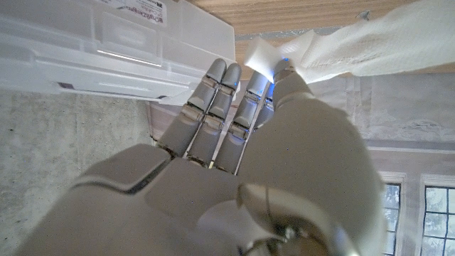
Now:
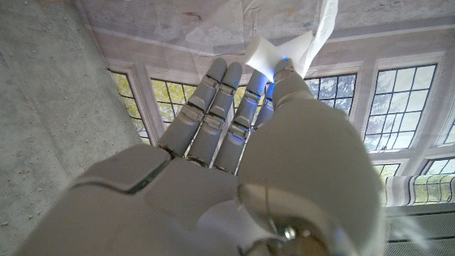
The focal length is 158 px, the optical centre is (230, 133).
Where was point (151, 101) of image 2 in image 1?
hidden
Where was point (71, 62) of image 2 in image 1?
[123, 127]
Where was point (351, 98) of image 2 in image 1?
[396, 210]
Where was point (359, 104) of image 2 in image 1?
[407, 218]
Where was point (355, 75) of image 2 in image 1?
[398, 185]
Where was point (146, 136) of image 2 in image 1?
hidden
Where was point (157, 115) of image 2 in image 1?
hidden
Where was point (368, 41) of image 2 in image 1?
[409, 155]
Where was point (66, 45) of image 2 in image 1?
[124, 114]
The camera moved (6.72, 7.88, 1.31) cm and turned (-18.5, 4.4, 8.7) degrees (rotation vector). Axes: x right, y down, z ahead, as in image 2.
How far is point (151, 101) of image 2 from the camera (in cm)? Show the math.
In image 1: hidden, so can't triangulate
Depth by eye ≈ 56.8 cm
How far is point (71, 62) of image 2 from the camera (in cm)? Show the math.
In image 1: (123, 127)
Lens distortion: small, but non-square pixels can throw off triangulation
Depth by eye ≈ 52.5 cm
